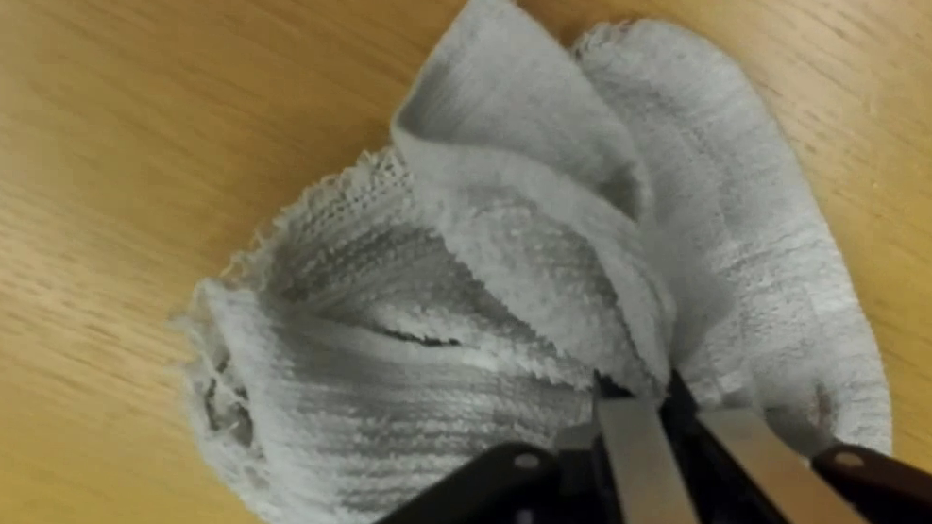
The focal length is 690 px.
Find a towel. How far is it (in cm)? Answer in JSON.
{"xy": [575, 231], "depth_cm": 15.7}
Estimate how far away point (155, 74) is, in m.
0.174
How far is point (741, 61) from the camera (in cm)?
16.9
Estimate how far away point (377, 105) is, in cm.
17.6
